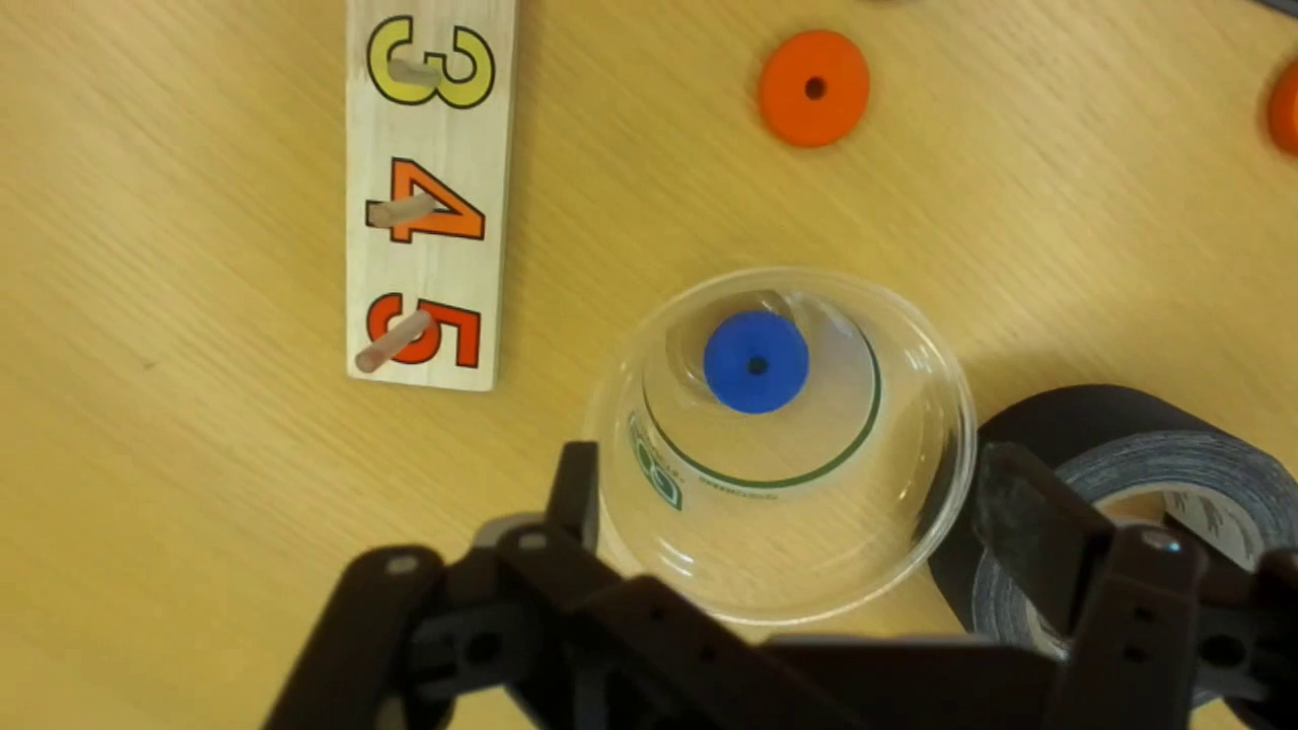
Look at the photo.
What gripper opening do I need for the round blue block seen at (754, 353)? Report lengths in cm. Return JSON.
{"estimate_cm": 3.8}
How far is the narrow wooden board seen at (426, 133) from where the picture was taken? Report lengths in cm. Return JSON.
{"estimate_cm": 24.7}
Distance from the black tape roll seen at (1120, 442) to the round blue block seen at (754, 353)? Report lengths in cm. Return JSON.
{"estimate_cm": 12.3}
